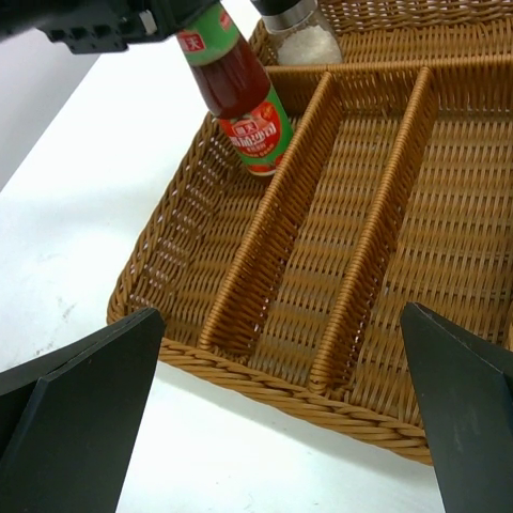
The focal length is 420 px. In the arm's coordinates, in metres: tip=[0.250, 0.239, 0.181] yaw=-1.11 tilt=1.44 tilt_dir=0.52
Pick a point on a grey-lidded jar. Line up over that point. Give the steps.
Grey-lidded jar: pixel (304, 37)
Where the gripper would land: (379, 405)
Error right in the image ≈ -0.014 m
Error up in the image ≈ 0.304 m
Image right, in the arm's axes = (cos(yaw), sin(yaw)) = (cos(-1.11), sin(-1.11)) = (0.445, -0.896)
Image up, in the arm's axes = (-sin(yaw), cos(yaw)) = (0.896, 0.445)
Move = error right * image right + error up * image up = -0.014 * (0.445, -0.896) + 0.304 * (0.896, 0.445) = (0.266, 0.148) m
New position = tip + move = (0.250, 0.239) + (0.266, 0.148) = (0.516, 0.387) m
Length of the move = sqrt(0.266^2 + 0.148^2) = 0.304 m
Lined up before the move (within 0.02 m)? 0.304 >= 0.02, so no
